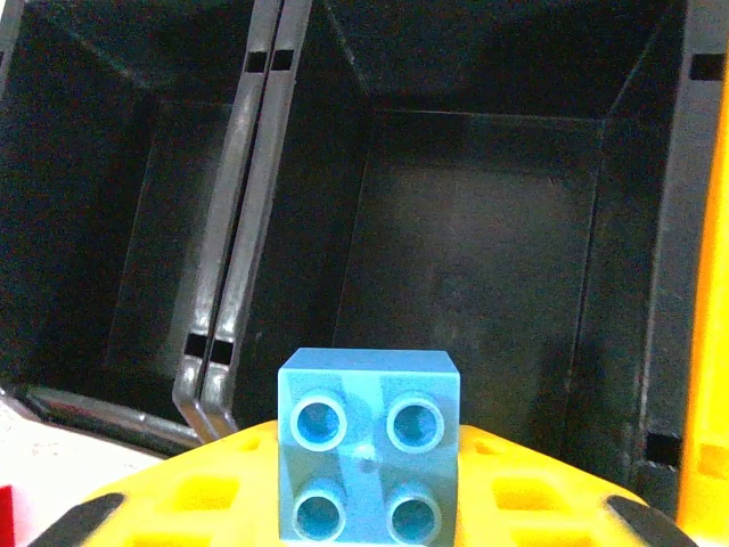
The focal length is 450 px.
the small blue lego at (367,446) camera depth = 3 inches
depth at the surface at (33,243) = 7 inches
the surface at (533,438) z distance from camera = 7 inches
